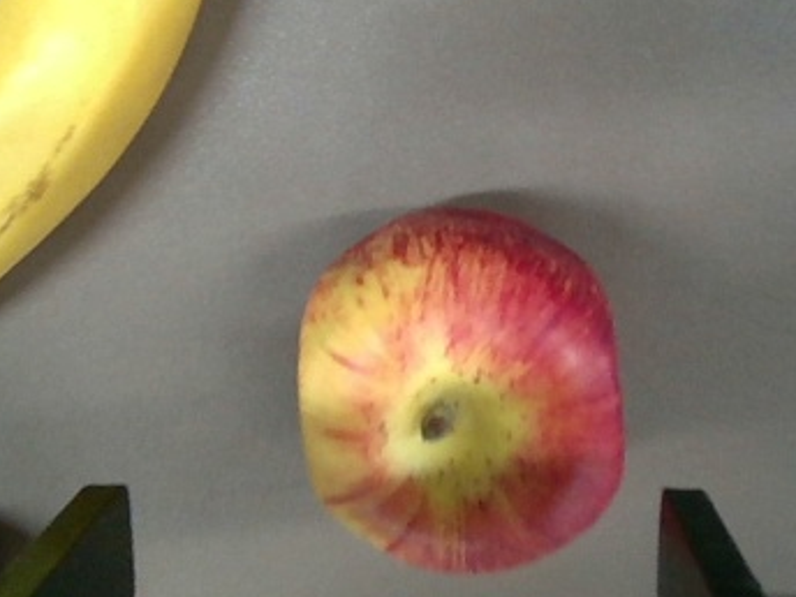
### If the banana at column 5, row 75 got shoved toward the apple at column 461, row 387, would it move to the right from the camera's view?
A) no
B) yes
B)

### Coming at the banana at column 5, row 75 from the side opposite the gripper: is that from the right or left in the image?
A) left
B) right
A)

